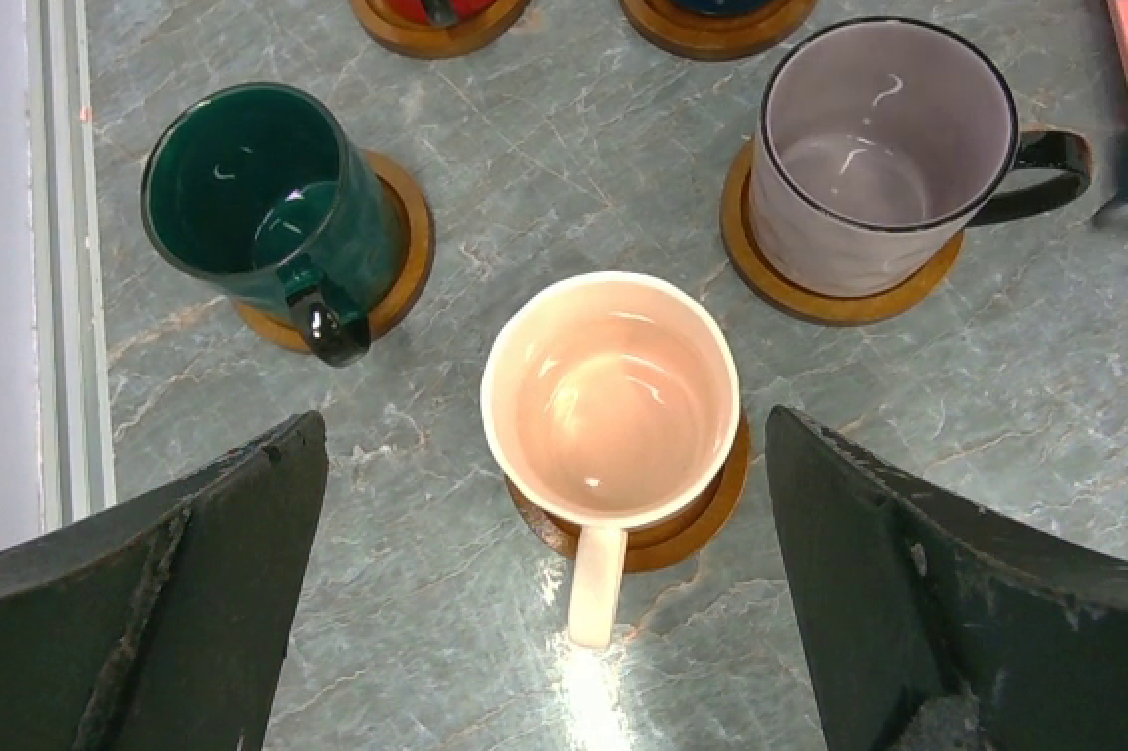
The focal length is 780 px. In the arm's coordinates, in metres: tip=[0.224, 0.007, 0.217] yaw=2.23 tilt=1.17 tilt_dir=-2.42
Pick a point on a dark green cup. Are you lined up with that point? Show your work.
Dark green cup: pixel (266, 204)
Where the gripper would land if it went straight down: (619, 513)
Offset right in the picture ~ -0.167 m
Offset up in the picture ~ 0.150 m
Picture right, in the arm's axes = (cos(yaw), sin(yaw)) = (cos(2.23), sin(2.23)) = (-0.612, 0.790)
Picture up, in the arm's axes = (-sin(yaw), cos(yaw)) = (-0.790, -0.612)
Move = offset right * picture right + offset up * picture up = -0.167 * (-0.612, 0.790) + 0.150 * (-0.790, -0.612) = (-0.016, -0.224) m
Target = tip + move = (0.224, 0.007) + (-0.016, -0.224) = (0.208, -0.217) m
Distance to move = sqrt((-0.016)**2 + (-0.224)**2) = 0.225 m
Lined up (within 0.02 m)? 0.225 >= 0.02, so no
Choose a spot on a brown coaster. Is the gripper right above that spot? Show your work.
Brown coaster: pixel (828, 309)
Where the gripper would land if it went straight down: (619, 513)
Offset right in the picture ~ 0.097 m
Offset up in the picture ~ 0.088 m
Picture right, in the arm's axes = (cos(yaw), sin(yaw)) = (cos(2.23), sin(2.23)) = (-0.612, 0.790)
Picture up, in the arm's axes = (-sin(yaw), cos(yaw)) = (-0.790, -0.612)
Move = offset right * picture right + offset up * picture up = 0.097 * (-0.612, 0.790) + 0.088 * (-0.790, -0.612) = (-0.129, 0.023) m
Target = tip + move = (0.224, 0.007) + (-0.129, 0.023) = (0.095, 0.030) m
Distance to move = sqrt((-0.129)**2 + 0.023**2) = 0.131 m
Lined up (within 0.02 m)? 0.131 >= 0.02, so no
